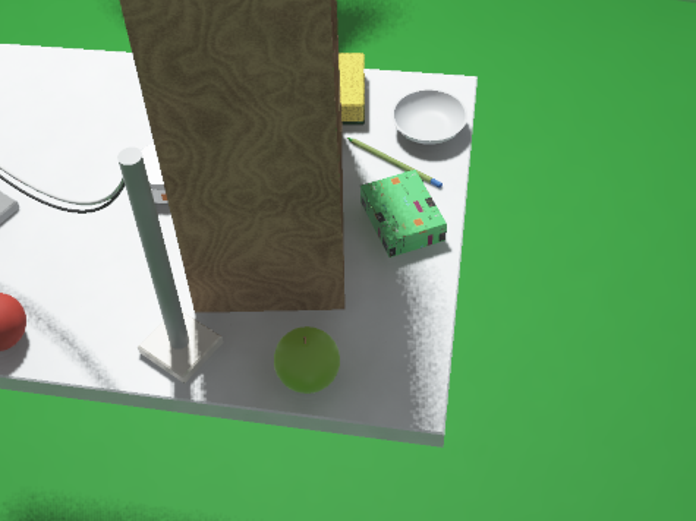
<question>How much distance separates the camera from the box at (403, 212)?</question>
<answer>1.175 m</answer>
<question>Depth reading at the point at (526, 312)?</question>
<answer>2.254 m</answer>
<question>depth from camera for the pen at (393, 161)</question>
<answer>1.260 m</answer>
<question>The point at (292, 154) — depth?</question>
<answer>0.934 m</answer>
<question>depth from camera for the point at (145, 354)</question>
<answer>1.091 m</answer>
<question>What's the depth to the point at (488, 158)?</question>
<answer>2.543 m</answer>
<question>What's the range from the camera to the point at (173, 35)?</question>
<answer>0.821 m</answer>
